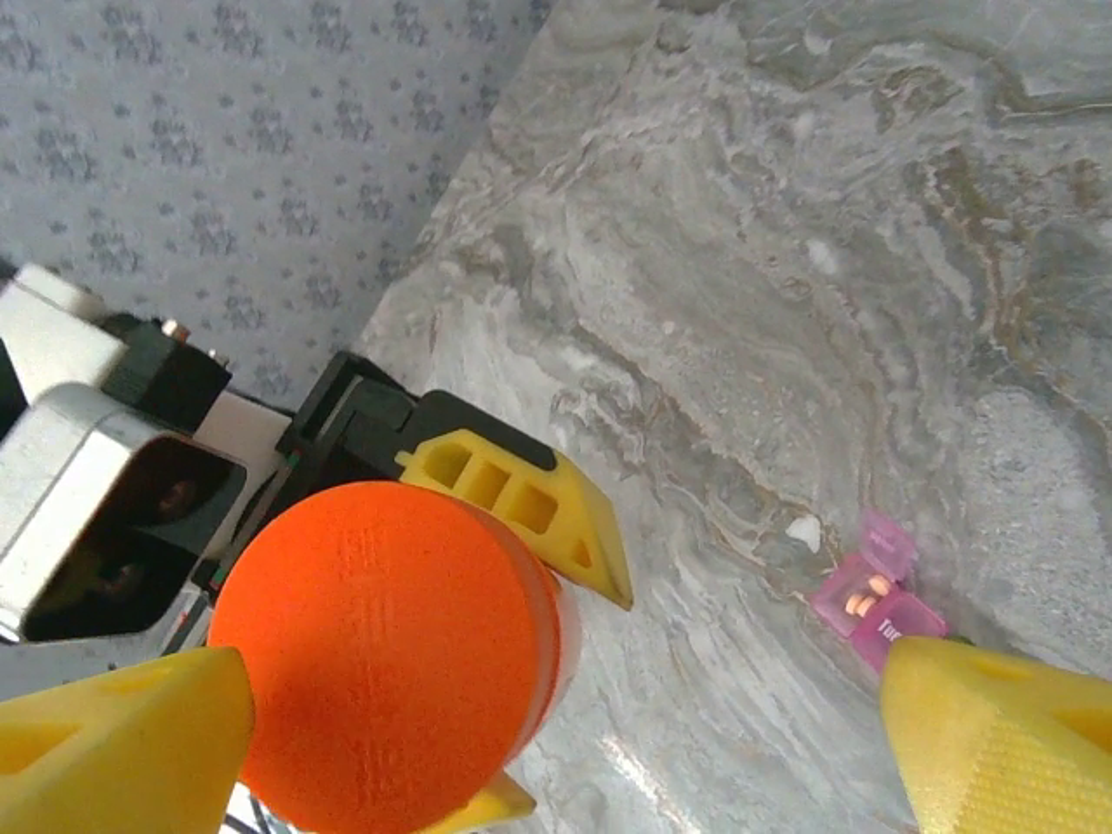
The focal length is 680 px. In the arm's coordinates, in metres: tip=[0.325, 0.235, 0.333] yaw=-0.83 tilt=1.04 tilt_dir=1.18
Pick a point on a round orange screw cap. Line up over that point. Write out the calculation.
Round orange screw cap: at (388, 615)
Going straight down, the gripper lands at: (566, 674)
Gap right in the picture ≈ -0.019 m
Gap up in the picture ≈ 0.008 m
Picture right, in the arm's axes = (cos(yaw), sin(yaw)) = (cos(-0.83), sin(-0.83)) = (0.675, -0.738)
Picture up, in the arm's axes = (-sin(yaw), cos(yaw)) = (0.738, 0.675)
Move = gap right × picture right + gap up × picture up = -0.019 × (0.675, -0.738) + 0.008 × (0.738, 0.675) = (-0.007, 0.019) m
Target = tip + move = (0.325, 0.235) + (-0.007, 0.019) = (0.318, 0.254) m
Length of the move = √((-0.007)² + 0.019²) = 0.02025 m
Lined up already (within 0.02 m)? 0.02025 ≥ 0.02, so no
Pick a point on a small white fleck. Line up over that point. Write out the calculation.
Small white fleck: at (805, 529)
Going straight down, the gripper lands at: (566, 674)
Gap right in the picture ≈ -0.049 m, after correcting for the viewing angle (in raw pixels, the point is right of the landing spot)
Gap up in the picture ≈ 0.103 m
Picture right, in the arm's axes = (cos(yaw), sin(yaw)) = (cos(-0.83), sin(-0.83)) = (0.675, -0.738)
Picture up, in the arm's axes = (-sin(yaw), cos(yaw)) = (0.738, 0.675)
Move = gap right × picture right + gap up × picture up = -0.049 × (0.675, -0.738) + 0.103 × (0.738, 0.675) = (0.043, 0.106) m
Target = tip + move = (0.325, 0.235) + (0.043, 0.106) = (0.368, 0.341) m
Length of the move = √(0.043² + 0.106²) = 0.114 m
Lined up already (within 0.02 m)? 0.114 ≥ 0.02, so no
